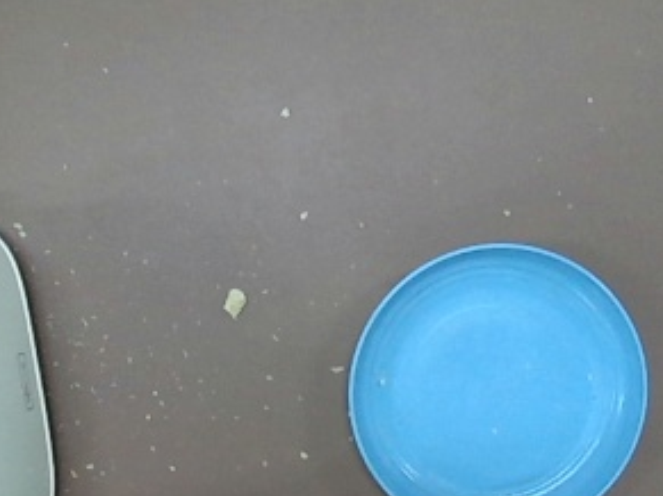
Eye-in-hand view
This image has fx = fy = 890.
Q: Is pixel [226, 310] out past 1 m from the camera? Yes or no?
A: No.
